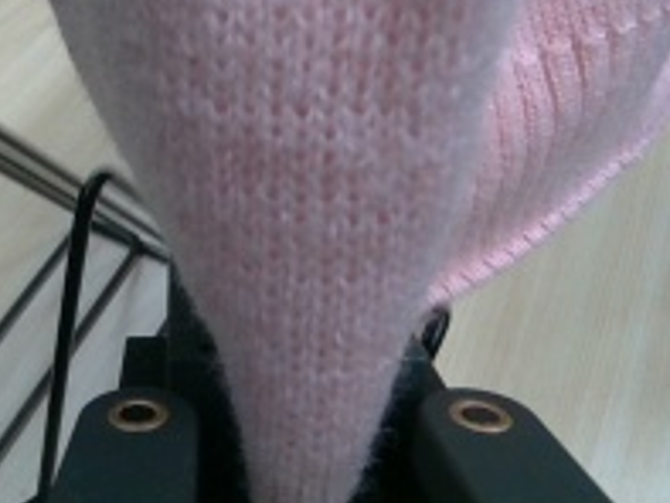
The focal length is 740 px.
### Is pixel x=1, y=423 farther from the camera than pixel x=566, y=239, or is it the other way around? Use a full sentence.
Given pixel x=1, y=423 and pixel x=566, y=239, the farther one from the lens is pixel x=566, y=239.

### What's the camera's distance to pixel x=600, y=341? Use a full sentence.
Along the camera's viewing axis, pixel x=600, y=341 is 33.8cm out.

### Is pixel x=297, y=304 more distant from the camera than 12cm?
No.

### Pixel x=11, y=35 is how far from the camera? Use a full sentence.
The camera is separated from pixel x=11, y=35 by 41.7cm.

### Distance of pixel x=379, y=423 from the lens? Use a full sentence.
The z-distance from the camera to pixel x=379, y=423 is 8.2cm.

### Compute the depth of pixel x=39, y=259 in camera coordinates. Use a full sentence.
Pixel x=39, y=259 sits 32.9cm from the camera.

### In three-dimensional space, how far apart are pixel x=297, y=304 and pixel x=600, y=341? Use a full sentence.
As the crow flies, pixel x=297, y=304 to pixel x=600, y=341 is 29.8cm.

